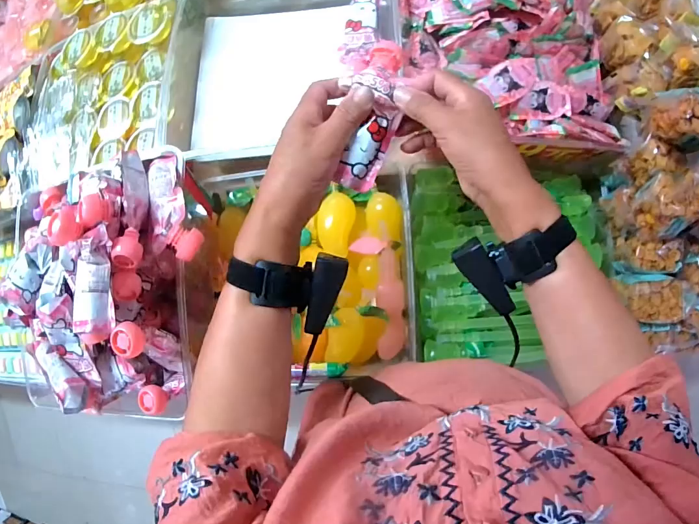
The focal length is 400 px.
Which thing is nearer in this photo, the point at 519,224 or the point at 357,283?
the point at 519,224

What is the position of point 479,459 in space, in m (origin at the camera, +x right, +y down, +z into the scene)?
(0.078, 0.119, 0.211)

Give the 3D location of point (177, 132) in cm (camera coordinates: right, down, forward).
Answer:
(-26.9, -20.6, 56.0)

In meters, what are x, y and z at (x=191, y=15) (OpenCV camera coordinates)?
(-0.274, -0.424, 0.547)

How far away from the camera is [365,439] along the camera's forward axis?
0.920ft

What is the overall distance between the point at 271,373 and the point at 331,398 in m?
0.15

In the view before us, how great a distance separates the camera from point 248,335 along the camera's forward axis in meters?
0.31

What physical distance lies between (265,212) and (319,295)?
0.09m

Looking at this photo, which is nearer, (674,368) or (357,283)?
(674,368)

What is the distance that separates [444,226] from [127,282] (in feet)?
1.30

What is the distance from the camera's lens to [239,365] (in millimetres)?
299

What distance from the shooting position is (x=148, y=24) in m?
0.45

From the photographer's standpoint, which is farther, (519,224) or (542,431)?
(519,224)

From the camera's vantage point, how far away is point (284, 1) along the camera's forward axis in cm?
57.5

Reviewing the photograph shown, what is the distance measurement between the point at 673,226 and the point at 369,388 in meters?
0.42

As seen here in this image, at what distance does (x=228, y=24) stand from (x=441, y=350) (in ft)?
1.89

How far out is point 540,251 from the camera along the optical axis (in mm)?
283

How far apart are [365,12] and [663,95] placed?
0.40 metres

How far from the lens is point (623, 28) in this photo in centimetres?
34.3

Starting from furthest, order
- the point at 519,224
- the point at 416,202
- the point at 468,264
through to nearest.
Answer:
the point at 416,202, the point at 468,264, the point at 519,224

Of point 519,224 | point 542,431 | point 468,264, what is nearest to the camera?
point 542,431

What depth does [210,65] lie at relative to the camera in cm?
53.3

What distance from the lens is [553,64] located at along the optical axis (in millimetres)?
413
